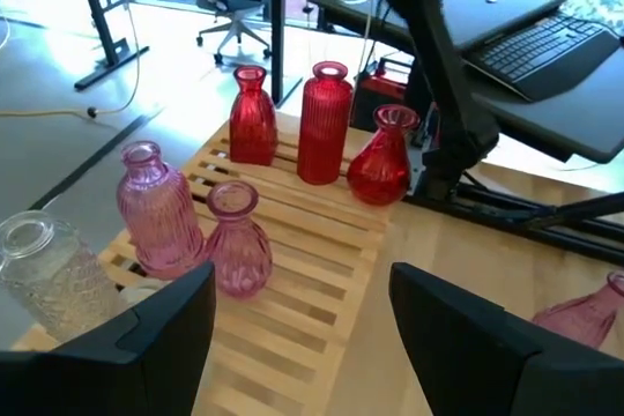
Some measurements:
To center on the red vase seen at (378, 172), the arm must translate right.
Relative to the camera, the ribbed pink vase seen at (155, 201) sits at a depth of 11.6 inches.
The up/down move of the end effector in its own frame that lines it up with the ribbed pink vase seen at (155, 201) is 1.5 inches down.
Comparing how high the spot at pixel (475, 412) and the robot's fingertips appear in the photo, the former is lower.
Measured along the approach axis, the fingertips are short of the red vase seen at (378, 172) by 11.5 inches.
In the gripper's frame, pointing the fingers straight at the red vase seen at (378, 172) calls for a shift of 4.2 inches right and 1.6 inches down.
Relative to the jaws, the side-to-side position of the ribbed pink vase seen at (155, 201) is 3.9 inches left.
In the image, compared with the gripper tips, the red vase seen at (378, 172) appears higher.
